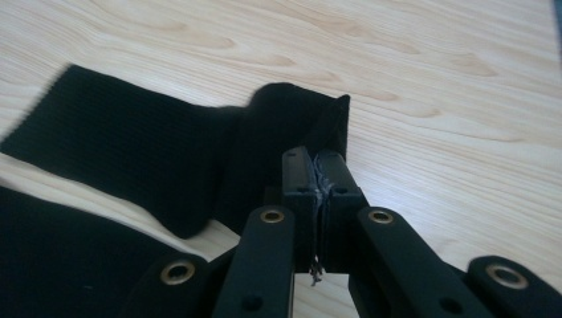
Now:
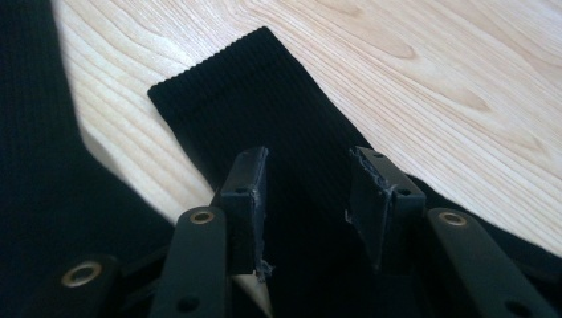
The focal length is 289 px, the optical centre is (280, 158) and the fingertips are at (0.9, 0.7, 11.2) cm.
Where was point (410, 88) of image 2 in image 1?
[233, 65]
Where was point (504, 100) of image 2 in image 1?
[303, 54]
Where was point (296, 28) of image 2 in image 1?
[138, 50]
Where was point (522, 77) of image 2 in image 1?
[314, 36]
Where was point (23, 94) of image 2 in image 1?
out of view
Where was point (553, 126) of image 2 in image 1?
[340, 61]
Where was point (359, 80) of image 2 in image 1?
[194, 71]
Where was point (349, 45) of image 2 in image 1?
[181, 50]
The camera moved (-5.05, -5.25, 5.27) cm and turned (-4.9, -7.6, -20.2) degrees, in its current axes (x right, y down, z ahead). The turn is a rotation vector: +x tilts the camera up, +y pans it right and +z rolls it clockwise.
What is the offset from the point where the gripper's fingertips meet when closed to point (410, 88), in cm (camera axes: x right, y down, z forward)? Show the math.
In image 1: (233, 65)
Lens distortion: small
With the camera's turn undone = (233, 65) rotated by (4.9, 7.6, 20.2) degrees = (310, 34)
Parallax in x = 310 - 410 = -100 px
Pixels from centre = 310 - 280 = 30 px
Depth = (focal length · move right - pixels from centre · move ahead) / parallax = (289 · (-5.05) - 30 · 5.27) / (-100) = (-1459.45 - 158.1) / (-100) = -1617.55 / (-100) = 16.2 cm
Right of the camera = (x - centre x) · depth / focal length = (410 - 280) · 16.2 / 289 = 7.3 cm
Down from the camera = (y - centre y) · depth / focal length = (88 - 158) · 16.2 / 289 = -3.9 cm
Offset = (right, down, depth) - fingertips = (7.3, -3.9, 16.2) - (0.9, 0.7, 11.2) = (6.4, -4.6, 5.0) cm
Between the fingers? no
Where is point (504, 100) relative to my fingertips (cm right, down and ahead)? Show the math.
In image 1: (303, 54)
Lens distortion: small
With the camera's turn undone = (303, 54) rotated by (4.9, 7.6, 20.2) degrees = (385, 45)
Parallax in x = 385 - 504 = -119 px
Pixels from centre = 385 - 280 = 105 px
Depth = (focal length · move right - pixels from centre · move ahead) / parallax = (289 · (-5.05) - 105 · 5.27) / (-119) = (-1459.45 - 553.35) / (-119) = -2012.8 / (-119) = 16.9 cm
Right of the camera = (x - centre x) · depth / focal length = (504 - 280) · 16.9 / 289 = 13.1 cm
Down from the camera = (y - centre y) · depth / focal length = (100 - 158) · 16.9 / 289 = -3.4 cm
Offset = (right, down, depth) - fingertips = (13.1, -3.4, 16.9) - (0.9, 0.7, 11.2) = (12.2, -4.1, 5.7) cm
Between the fingers? no
